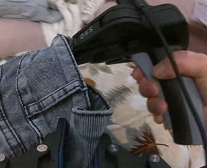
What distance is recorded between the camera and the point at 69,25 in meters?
0.611

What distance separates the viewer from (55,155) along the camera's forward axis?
0.224ft

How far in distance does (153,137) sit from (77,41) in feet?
0.899

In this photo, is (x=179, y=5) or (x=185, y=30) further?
(x=179, y=5)

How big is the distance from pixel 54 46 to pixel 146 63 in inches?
3.66

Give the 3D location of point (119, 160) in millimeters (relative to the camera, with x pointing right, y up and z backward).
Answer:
(10, -42, -68)

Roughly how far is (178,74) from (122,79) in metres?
0.449

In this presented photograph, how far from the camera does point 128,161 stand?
67 mm

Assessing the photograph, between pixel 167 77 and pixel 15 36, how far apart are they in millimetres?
606

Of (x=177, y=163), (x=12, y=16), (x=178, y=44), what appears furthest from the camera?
(x=12, y=16)

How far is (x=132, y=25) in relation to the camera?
0.316 feet

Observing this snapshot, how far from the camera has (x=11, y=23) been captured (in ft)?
1.499

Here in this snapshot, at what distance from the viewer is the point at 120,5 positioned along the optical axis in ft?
0.317

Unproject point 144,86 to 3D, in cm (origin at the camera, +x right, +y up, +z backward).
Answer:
(3.8, -0.2, -12.2)

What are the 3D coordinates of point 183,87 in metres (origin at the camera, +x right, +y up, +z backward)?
(0.065, -0.003, -0.098)

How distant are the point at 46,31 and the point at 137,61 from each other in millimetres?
578

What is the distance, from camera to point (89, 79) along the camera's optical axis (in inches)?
18.33

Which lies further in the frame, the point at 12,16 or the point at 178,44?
the point at 12,16

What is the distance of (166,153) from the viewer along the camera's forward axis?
0.835 ft

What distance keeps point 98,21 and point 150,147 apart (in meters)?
0.266

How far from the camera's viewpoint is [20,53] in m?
0.507

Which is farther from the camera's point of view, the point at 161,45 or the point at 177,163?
the point at 177,163

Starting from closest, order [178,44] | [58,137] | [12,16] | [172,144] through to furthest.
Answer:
1. [58,137]
2. [178,44]
3. [172,144]
4. [12,16]
